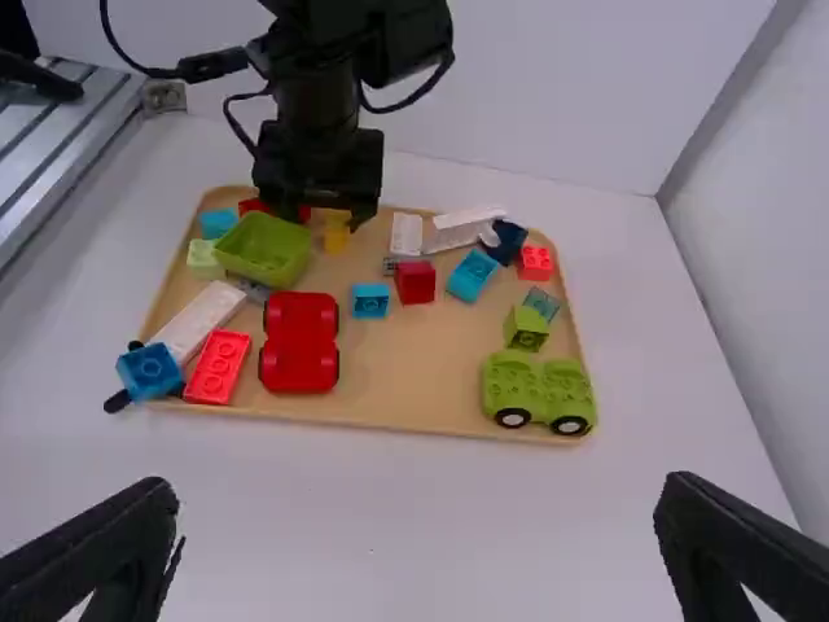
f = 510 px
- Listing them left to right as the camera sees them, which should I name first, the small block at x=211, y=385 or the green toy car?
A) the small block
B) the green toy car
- A
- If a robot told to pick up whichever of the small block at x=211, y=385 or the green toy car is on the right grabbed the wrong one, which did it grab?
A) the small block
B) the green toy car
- A
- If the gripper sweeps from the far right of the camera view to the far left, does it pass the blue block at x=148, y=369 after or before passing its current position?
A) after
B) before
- A
